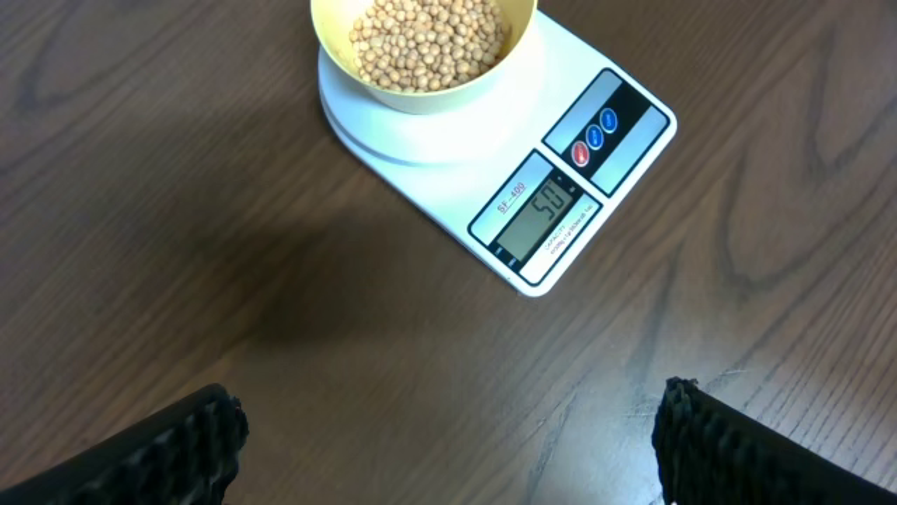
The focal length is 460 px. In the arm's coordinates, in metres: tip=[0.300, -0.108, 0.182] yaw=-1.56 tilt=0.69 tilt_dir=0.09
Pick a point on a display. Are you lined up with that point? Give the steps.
Display: at (541, 218)
Spot straight below the gripper: (468, 378)
Offset right in the picture: about 0.045 m
Offset up in the picture: about 0.096 m
Picture right, in the arm's axes = (cos(yaw), sin(yaw)) = (cos(-1.56), sin(-1.56)) = (0.011, -1.000)
Picture up, in the arm's axes = (-sin(yaw), cos(yaw)) = (1.000, 0.011)
Move = offset right * picture right + offset up * picture up = 0.045 * (0.011, -1.000) + 0.096 * (1.000, 0.011) = (0.096, -0.044) m
Target = tip + move = (0.300, -0.108) + (0.096, -0.044) = (0.396, -0.152) m
Length of the move = sqrt(0.096^2 + (-0.044)^2) = 0.106 m
Lined up (within 0.02 m)? 0.106 >= 0.02, so no
